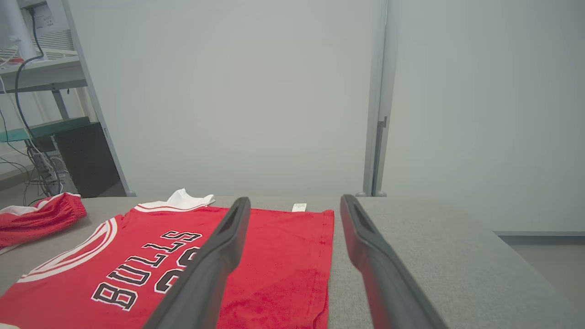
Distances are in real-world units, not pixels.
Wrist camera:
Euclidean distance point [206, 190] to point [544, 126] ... 1168 millimeters.
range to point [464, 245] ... 349 millimeters.
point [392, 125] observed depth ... 721 millimeters.
